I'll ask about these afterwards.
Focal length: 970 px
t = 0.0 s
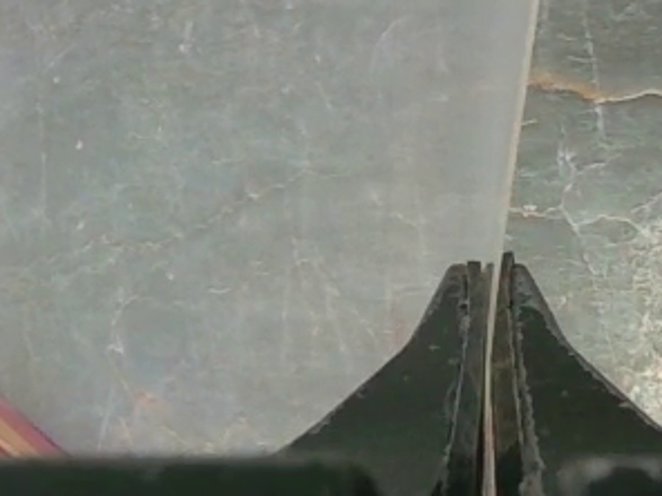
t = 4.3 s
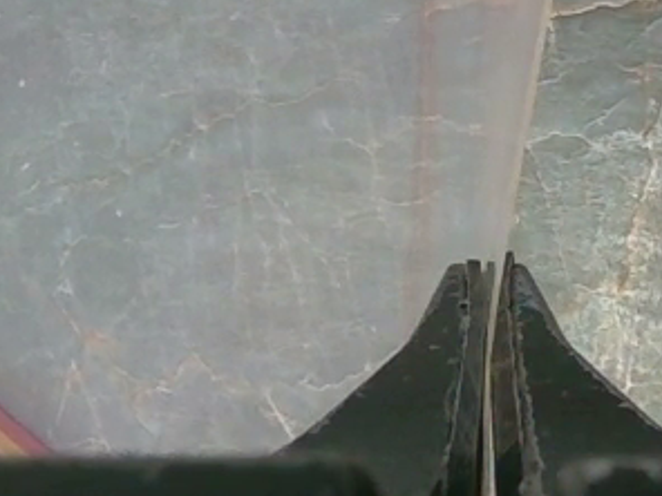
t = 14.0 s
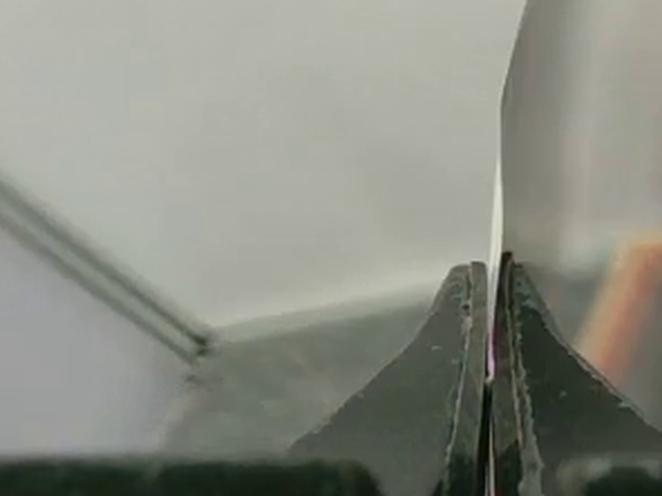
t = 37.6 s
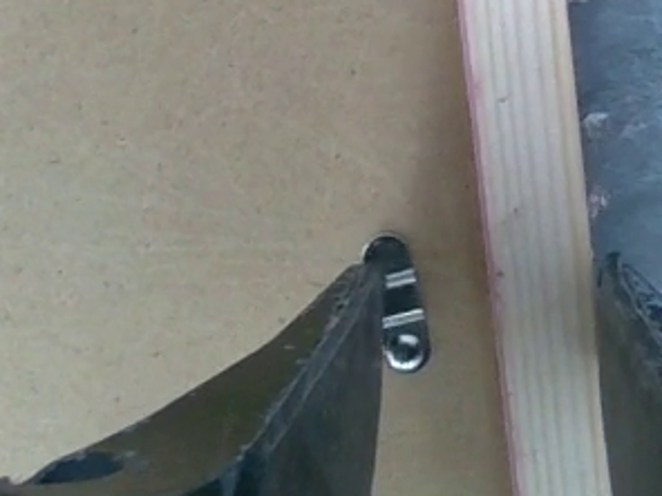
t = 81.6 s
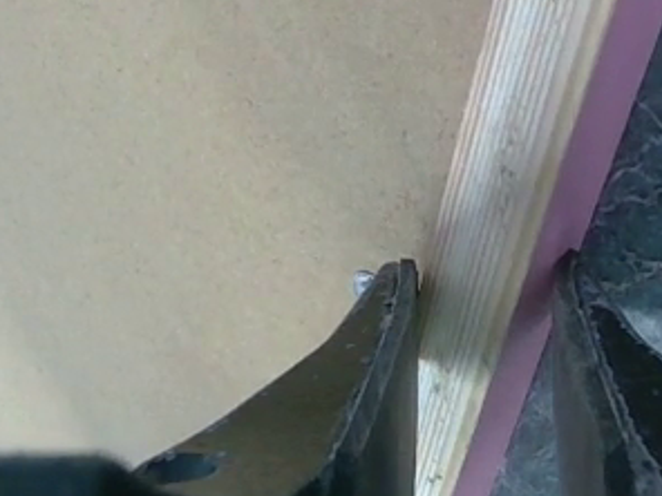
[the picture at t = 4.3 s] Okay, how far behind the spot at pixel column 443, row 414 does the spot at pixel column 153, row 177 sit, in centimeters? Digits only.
20.8
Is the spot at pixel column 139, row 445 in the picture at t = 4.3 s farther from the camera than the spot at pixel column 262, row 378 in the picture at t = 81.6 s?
Yes
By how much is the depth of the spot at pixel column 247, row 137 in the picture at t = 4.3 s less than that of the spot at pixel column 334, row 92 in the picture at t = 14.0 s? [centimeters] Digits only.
40.1
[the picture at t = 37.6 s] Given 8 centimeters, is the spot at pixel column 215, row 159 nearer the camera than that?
No
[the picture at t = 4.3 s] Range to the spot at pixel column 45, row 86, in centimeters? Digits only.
32.7
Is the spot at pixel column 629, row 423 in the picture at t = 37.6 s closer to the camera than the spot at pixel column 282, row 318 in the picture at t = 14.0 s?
Yes
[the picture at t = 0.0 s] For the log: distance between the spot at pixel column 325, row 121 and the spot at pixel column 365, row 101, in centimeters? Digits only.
1.6
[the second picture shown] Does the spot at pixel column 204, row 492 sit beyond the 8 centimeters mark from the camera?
No
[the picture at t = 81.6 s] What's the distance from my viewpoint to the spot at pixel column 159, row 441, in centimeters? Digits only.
26.3
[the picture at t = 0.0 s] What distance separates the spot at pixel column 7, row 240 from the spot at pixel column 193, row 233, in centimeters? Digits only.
10.9
